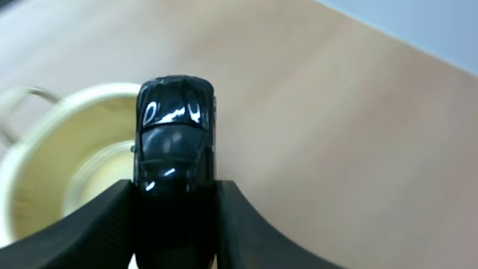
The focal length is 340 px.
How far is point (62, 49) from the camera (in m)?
0.446
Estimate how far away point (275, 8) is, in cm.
42.2
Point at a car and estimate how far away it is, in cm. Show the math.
Position in the image: (175, 143)
Opposite edges: (133, 178), (213, 179)
Apparent size = √((213 − 133)² + (179 − 178)²) = 80 px
Actual size ≈ 2.8 cm
Depth = focal length × actual size / apparent size = 340 × 2.8 / 80 = 11.9 cm
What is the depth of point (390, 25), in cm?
36.4
